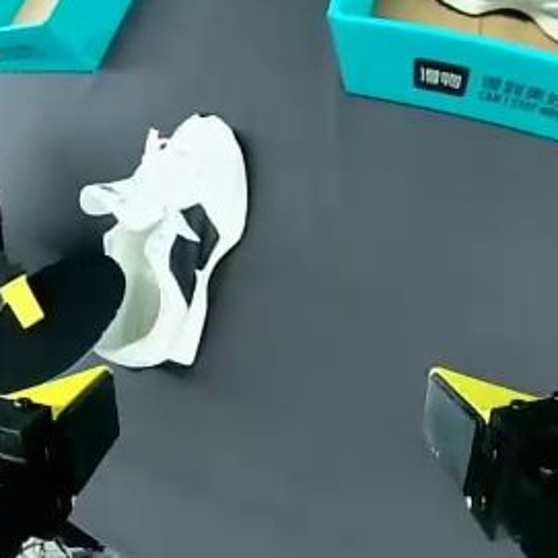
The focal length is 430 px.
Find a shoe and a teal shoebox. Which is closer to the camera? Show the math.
Shoe: pixel (180, 211), depth: about 42.7 cm
Teal shoebox: pixel (408, 50), depth: about 37.6 cm
Compare the depths: 37.6 < 42.7
Closer to the camera: teal shoebox
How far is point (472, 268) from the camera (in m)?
0.412
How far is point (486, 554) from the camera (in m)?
0.323
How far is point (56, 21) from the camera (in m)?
0.513
